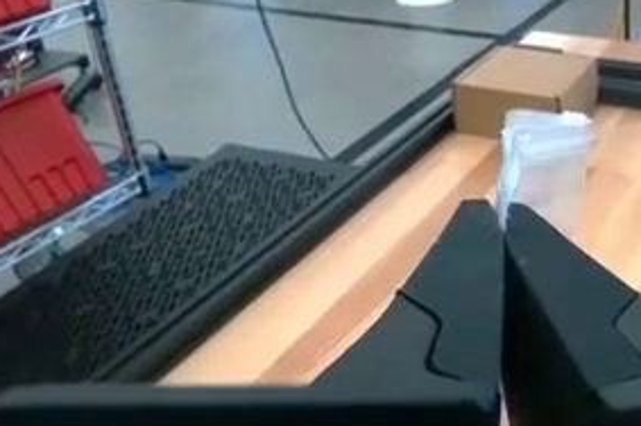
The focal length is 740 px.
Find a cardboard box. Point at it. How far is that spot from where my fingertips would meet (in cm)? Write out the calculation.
Where the fingertips would meet: at (497, 241), depth ≈ 11.0 cm
Cardboard box: at (522, 80), depth ≈ 68.2 cm
Ahead = object depth - fingertip depth = 68.2 - 11.0 = 57.2 cm
Right of the fingertips ≈ 7.6 cm
Down from the fingertips ≈ -5.0 cm
Straight-line distance = sqrt(ahead^2 + right^2 + down^2) = sqrt(57.2^2 + 7.6^2 + (-5.0)^2) = 57.9 cm
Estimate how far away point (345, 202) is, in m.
0.588
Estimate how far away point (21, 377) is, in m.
0.649
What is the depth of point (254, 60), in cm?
314.5
